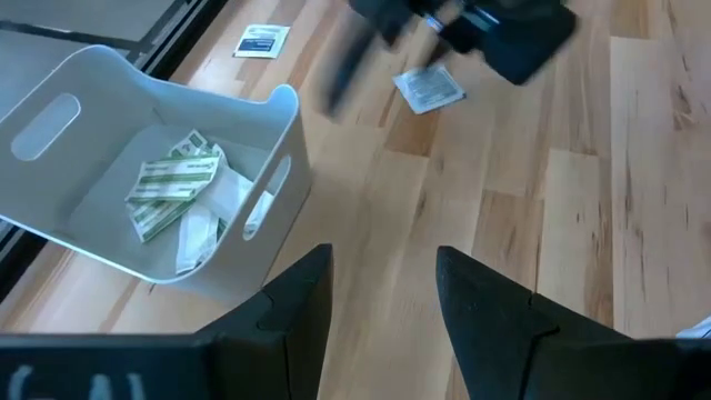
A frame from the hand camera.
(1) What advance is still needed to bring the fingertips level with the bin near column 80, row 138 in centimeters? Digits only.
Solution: 18.5
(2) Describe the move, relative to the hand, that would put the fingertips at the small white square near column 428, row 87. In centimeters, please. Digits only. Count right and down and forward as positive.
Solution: 5.3, -4.3, 24.5
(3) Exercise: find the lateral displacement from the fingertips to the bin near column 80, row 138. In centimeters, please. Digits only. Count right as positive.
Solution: -23.1
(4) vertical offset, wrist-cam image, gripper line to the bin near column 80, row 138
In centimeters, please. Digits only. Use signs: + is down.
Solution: -0.8
